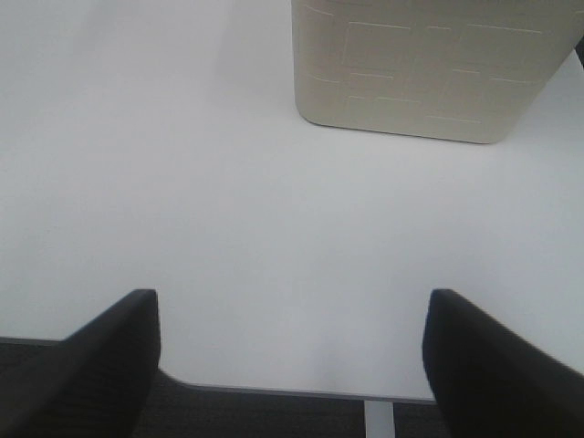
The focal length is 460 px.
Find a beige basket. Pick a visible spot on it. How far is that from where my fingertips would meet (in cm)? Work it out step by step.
Where the fingertips would meet: at (292, 321), depth ≈ 12.0 cm
Beige basket: at (429, 74), depth ≈ 31.1 cm
Ahead = object depth − fingertip depth = 31.1 − 12.0 = 19.1 cm
Right of the fingertips ≈ 9.3 cm
Down from the fingertips ≈ -11.8 cm
Straight-line distance = √(ahead² + right² + down²) = √(19.1² + 9.3² + (-11.8)²) = 24.3 cm
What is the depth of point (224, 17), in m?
0.48
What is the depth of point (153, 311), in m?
0.11
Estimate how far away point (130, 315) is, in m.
0.10
